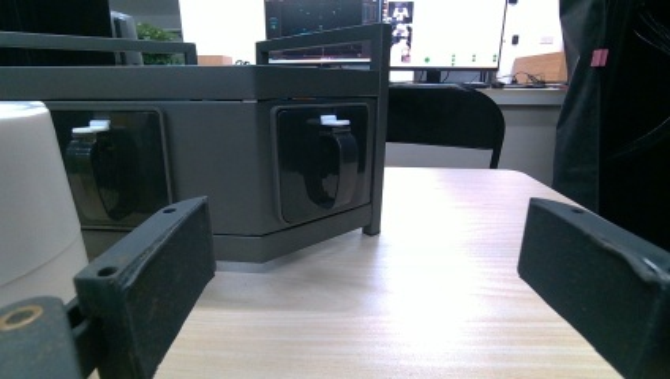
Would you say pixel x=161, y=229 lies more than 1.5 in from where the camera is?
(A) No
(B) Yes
(B) Yes
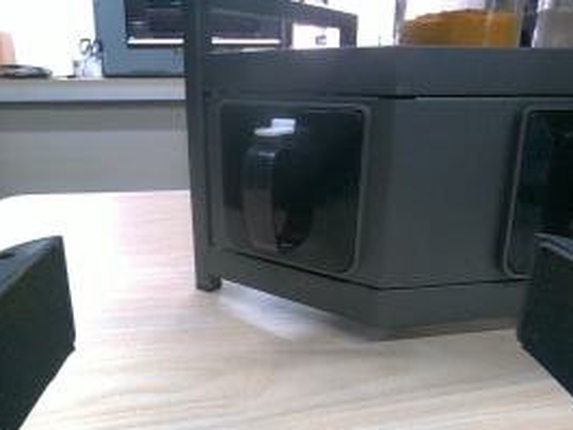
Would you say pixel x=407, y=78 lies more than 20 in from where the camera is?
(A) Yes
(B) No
(B) No
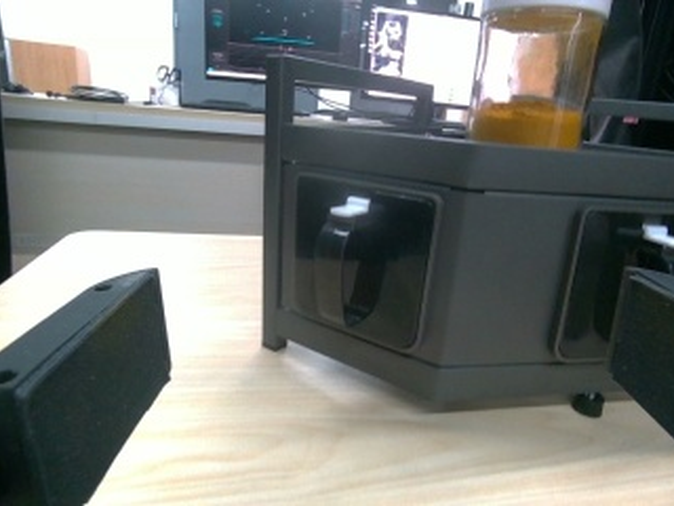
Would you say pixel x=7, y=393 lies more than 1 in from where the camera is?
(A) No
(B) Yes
(B) Yes
